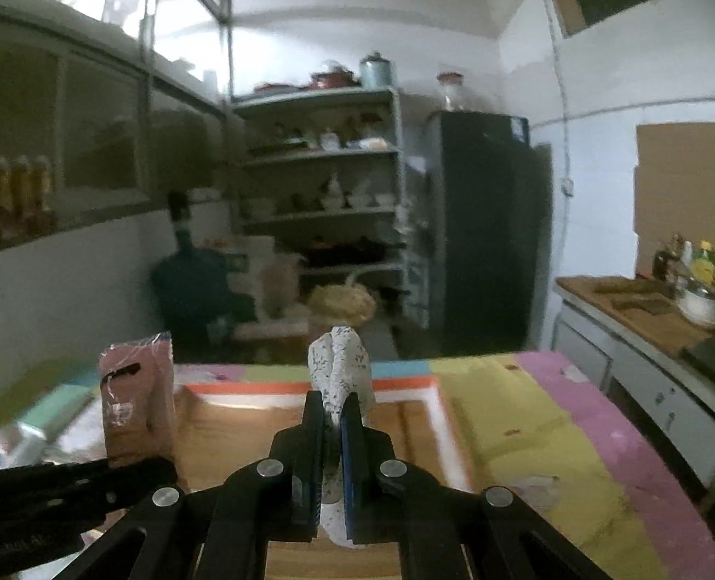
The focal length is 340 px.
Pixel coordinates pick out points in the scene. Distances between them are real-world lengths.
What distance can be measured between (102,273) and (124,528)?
932mm

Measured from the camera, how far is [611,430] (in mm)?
257

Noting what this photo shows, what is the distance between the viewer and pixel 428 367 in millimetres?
433

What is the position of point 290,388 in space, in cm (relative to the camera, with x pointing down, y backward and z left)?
(10.7, -35.4, 7.3)

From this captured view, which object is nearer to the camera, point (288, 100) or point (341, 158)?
point (288, 100)

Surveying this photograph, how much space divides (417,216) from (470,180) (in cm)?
42.8

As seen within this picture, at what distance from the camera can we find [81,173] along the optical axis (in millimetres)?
710

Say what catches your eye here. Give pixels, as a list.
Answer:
- fabric ring [339, 371]

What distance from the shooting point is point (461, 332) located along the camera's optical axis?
76.34 inches

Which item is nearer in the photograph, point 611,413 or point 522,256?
point 611,413

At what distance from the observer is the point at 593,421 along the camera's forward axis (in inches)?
10.95

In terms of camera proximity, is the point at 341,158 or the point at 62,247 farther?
the point at 341,158

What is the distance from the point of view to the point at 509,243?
71.14 inches

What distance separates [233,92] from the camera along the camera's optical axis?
1.95 meters

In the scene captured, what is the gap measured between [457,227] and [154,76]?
5.392ft

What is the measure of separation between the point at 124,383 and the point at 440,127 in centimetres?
178.9

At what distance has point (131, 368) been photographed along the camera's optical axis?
160 mm

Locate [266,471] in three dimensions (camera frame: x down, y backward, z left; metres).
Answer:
(0.047, -0.077, 0.023)
